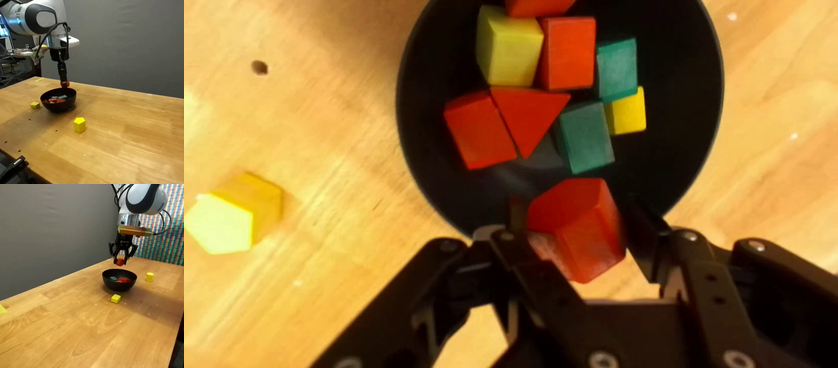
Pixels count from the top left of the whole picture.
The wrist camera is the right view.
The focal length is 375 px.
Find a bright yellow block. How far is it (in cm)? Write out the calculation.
Location: (628, 113)
Edges: (606, 114), (644, 108)
Apparent size = √((644 - 606)² + (114 - 108)²) = 38 px
Actual size ≈ 2.4 cm
Distance from the camera = focal length · actual size / apparent size = 375 · 2.4 / 38 = 23.7 cm
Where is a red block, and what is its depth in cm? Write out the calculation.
Location: (579, 230)
Edges: (553, 187), (603, 272)
Apparent size = √((603 - 553)² + (272 - 187)²) = 99 px
Actual size ≈ 4.3 cm
Distance from the camera = focal length · actual size / apparent size = 375 · 4.3 / 99 = 16.3 cm
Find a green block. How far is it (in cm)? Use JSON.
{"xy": [617, 68], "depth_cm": 21.7}
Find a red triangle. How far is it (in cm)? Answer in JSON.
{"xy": [528, 115], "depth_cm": 21.7}
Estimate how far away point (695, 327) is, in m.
0.079
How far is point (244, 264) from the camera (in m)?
0.282
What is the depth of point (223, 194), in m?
0.225
